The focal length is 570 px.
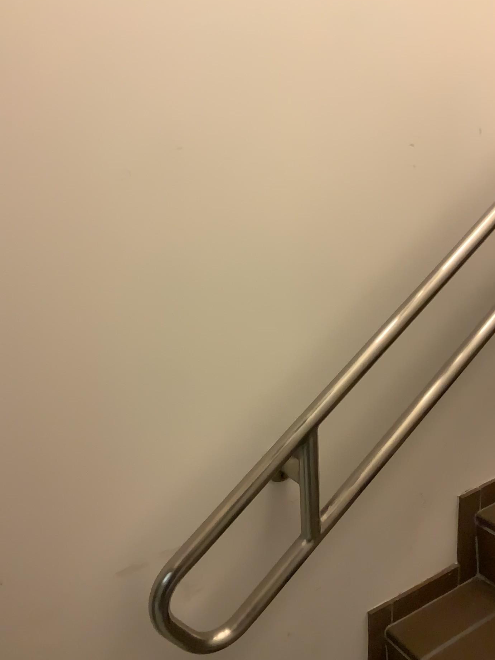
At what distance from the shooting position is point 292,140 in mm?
903

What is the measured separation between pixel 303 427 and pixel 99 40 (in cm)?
63

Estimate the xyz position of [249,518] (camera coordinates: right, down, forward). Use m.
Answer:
(0.00, 0.34, 1.02)

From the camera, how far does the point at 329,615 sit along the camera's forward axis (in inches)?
46.6

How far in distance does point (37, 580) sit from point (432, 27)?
110cm

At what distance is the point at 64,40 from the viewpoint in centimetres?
71

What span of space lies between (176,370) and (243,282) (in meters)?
0.18

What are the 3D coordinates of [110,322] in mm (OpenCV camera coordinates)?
(-195, -10, 813)

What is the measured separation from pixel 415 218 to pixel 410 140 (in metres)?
0.14

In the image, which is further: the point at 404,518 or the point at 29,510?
the point at 404,518

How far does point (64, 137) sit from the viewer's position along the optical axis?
0.73 meters

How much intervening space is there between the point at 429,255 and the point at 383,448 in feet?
1.26

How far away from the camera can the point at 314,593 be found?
3.75 feet

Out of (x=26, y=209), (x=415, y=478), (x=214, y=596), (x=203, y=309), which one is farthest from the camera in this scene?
(x=415, y=478)

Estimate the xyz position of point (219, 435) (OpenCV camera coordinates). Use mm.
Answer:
(-46, 175, 955)

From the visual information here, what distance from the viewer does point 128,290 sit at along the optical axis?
819 millimetres

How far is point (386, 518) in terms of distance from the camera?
47.5 inches

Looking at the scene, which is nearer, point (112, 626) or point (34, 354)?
point (34, 354)

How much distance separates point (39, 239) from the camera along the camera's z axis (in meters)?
0.74

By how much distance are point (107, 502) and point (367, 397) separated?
518 mm

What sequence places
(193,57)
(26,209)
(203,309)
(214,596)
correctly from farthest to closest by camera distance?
(214,596) > (203,309) > (193,57) > (26,209)

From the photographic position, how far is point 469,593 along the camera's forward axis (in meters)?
1.33
